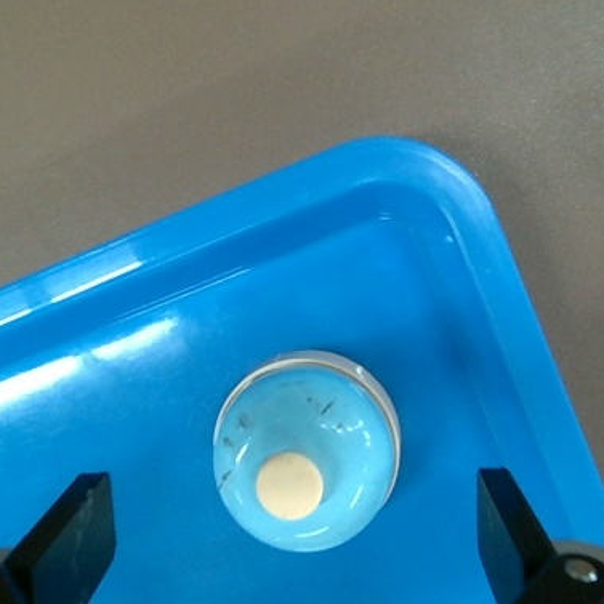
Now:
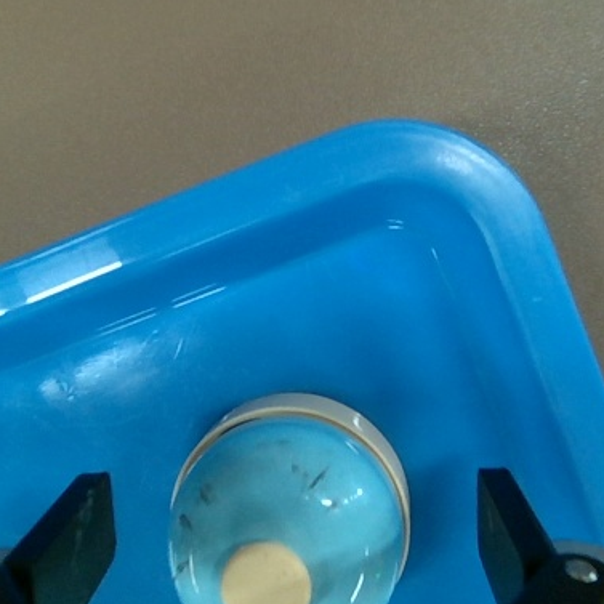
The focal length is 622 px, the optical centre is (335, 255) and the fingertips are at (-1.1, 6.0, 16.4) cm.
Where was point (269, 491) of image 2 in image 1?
[291, 417]
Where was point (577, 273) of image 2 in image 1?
[529, 253]
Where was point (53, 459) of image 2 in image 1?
[120, 404]
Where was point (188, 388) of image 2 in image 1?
[224, 348]
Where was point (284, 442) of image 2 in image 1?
[301, 382]
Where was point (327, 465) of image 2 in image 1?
[334, 398]
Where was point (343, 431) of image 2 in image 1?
[347, 377]
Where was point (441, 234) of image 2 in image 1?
[422, 225]
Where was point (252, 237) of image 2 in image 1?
[271, 230]
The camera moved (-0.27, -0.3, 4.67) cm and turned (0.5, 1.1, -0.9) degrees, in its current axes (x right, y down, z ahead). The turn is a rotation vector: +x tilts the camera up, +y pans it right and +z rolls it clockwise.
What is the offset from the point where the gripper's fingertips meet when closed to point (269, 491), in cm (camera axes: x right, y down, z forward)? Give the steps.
Match in image 1: (291, 417)
Lens distortion: small
Corrected for the turn = (291, 417) rotated by (-0.5, -1.1, 0.9) degrees = (276, 422)
Parallax in y = 422 - 491 = -69 px
Pixels from centre = 422 - 255 = 167 px
Depth = (focal length * move down - pixels from centre * move ahead) / parallax = (622 * (-0.3) - 167 * 4.67) / (-69) = (-186.6 - 779.89) / (-69) = -966.49 / (-69) = 14.0 cm
Right of the camera = (x - centre x) * depth / focal length = (269 - 335) * 14.0 / 622 = -1.5 cm
Down from the camera = (y - centre y) * depth / focal length = (491 - 255) * 14.0 / 622 = 5.3 cm
Offset = (right, down, depth) - fingertips = (-1.5, 5.3, 14.0) - (-1.1, 6.0, 16.4) = (-0.4, -0.7, -2.4) cm
Between the fingers? yes
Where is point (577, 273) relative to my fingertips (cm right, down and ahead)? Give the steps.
Match in image 1: (529, 253)
Lens distortion: small
Corrected for the turn = (529, 253) rotated by (-0.5, -1.1, 0.9) degrees = (516, 261)
Parallax in x = 516 - 577 = -61 px
Pixels from centre = 516 - 335 = 181 px
Depth = (focal length * move right - pixels from centre * move ahead) / parallax = (622 * (-0.27) - 181 * 4.67) / (-61) = (-167.94 - 845.27) / (-61) = -1013.21 / (-61) = 16.6 cm
Right of the camera = (x - centre x) * depth / focal length = (577 - 335) * 16.6 / 622 = 6.5 cm
Down from the camera = (y - centre y) * depth / focal length = (273 - 255) * 16.6 / 622 = 0.5 cm
Offset = (right, down, depth) - fingertips = (6.5, 0.5, 16.6) - (-1.1, 6.0, 16.4) = (7.6, -5.5, 0.2) cm
Between the fingers? no
